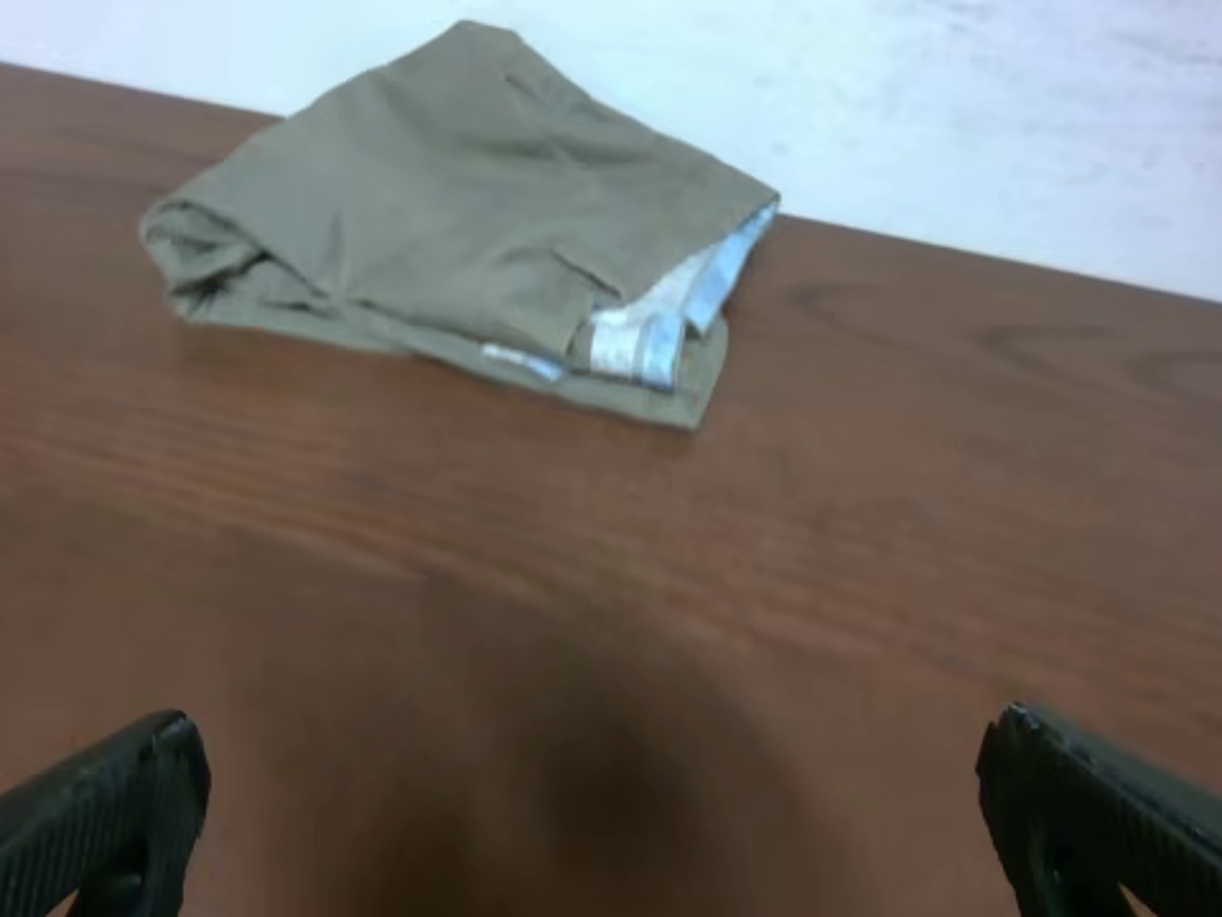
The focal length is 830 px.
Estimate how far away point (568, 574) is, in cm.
32.5
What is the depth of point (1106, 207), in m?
0.529
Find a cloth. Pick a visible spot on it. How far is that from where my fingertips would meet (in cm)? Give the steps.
Where the fingertips would meet: at (587, 752), depth ≈ 9.5 cm
Cloth: at (456, 220), depth ≈ 43.5 cm
Forward = object depth − fingertip depth = 43.5 − 9.5 = 34.0 cm
Right of the fingertips ≈ -7.2 cm
Down from the fingertips ≈ -16.0 cm
Total distance = √(forward² + right² + down²) = √(34.0² + (-7.2)² + (-16.0)²) = 38.3 cm
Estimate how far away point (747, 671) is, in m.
0.305
